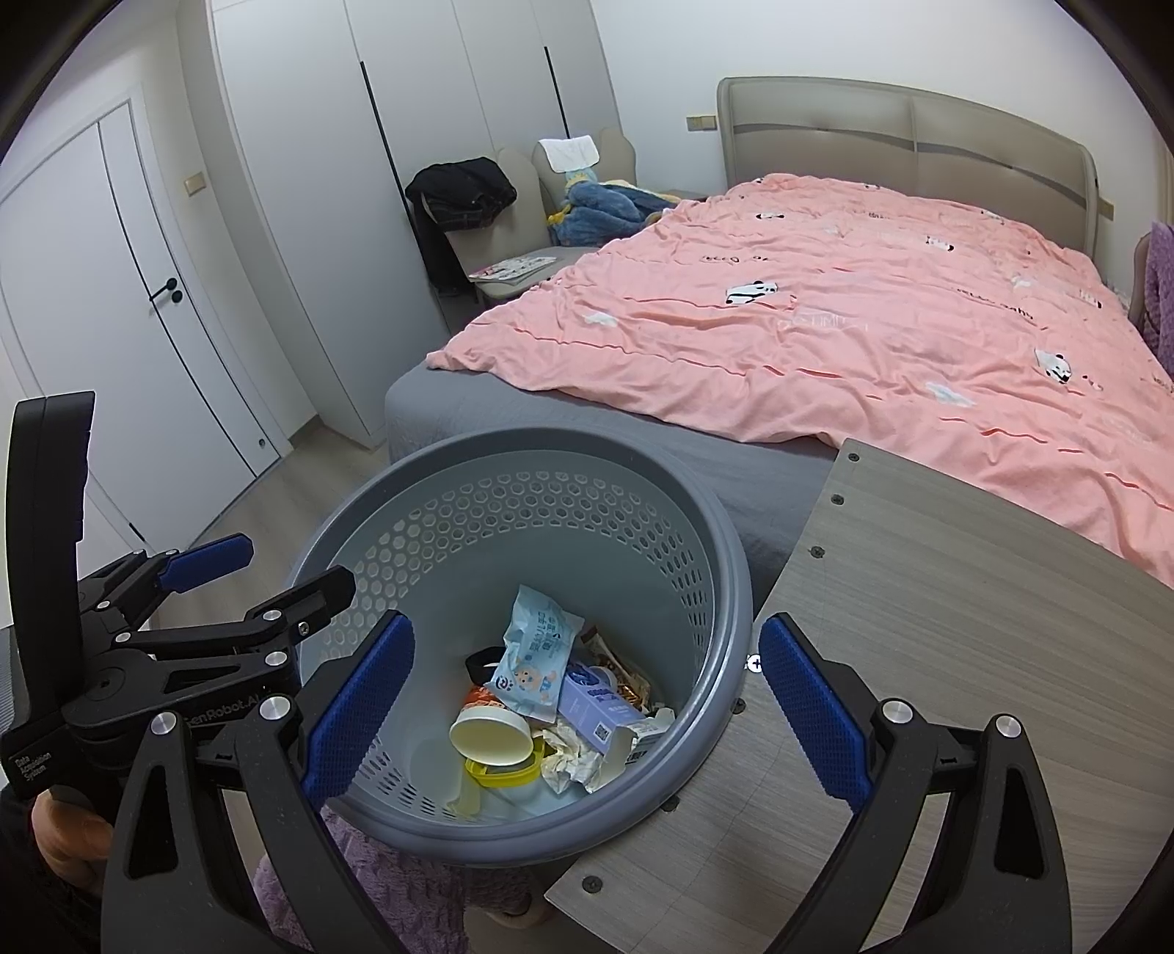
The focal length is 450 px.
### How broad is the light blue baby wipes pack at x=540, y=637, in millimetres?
Roughly 55 mm.

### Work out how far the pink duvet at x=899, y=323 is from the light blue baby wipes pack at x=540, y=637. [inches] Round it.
About 26 in, straight-line.

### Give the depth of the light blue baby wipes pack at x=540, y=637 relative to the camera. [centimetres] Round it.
Around 37 cm.

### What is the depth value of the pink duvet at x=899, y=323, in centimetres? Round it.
The depth is 54 cm.

